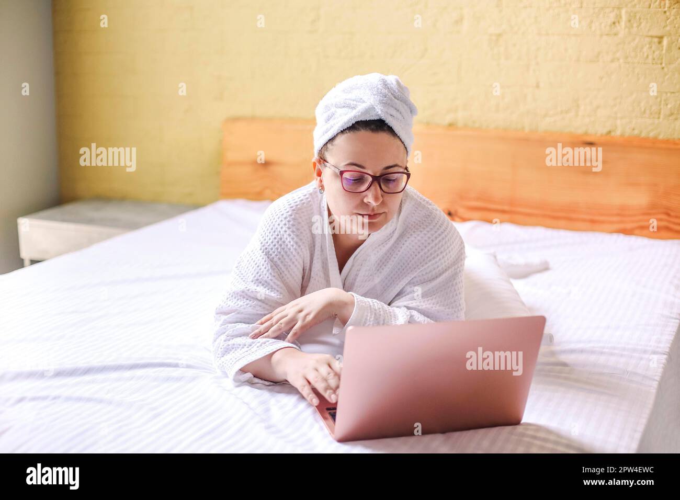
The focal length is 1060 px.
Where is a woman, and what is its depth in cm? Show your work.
Pixel: (340, 258)
Edge pixels: (272, 383), (414, 105)
Size in pixels = √((414 - 272)² + (383 - 105)²) = 312 px
Physical size ≈ 58.3 cm
Depth = focal length · physical size / size in pixels = 1060 · 58.3 / 312 = 198.1 cm
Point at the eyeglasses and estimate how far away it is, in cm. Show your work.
Pixel: (369, 180)
Edge pixels: (320, 162), (407, 183)
Size in pixels = √((407 - 320)² + (183 - 162)²) = 89 px
Physical size ≈ 16.1 cm
Depth = focal length · physical size / size in pixels = 1060 · 16.1 / 89 = 191.8 cm
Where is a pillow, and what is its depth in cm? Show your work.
Pixel: (491, 290)
Edge pixels: (465, 245), (541, 344)
Size in pixels = √((541 - 465)² + (344 - 245)²) = 125 px
Physical size ≈ 26.7 cm
Depth = focal length · physical size / size in pixels = 1060 · 26.7 / 125 = 226.4 cm
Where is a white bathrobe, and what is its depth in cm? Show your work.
Pixel: (310, 265)
Edge pixels: (217, 308), (464, 245)
Size in pixels = √((464 - 217)² + (308 - 245)²) = 255 px
Physical size ≈ 49.6 cm
Depth = focal length · physical size / size in pixels = 1060 · 49.6 / 255 = 206.2 cm
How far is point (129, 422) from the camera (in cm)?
173.4
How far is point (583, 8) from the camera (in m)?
2.955
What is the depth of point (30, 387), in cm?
184.6
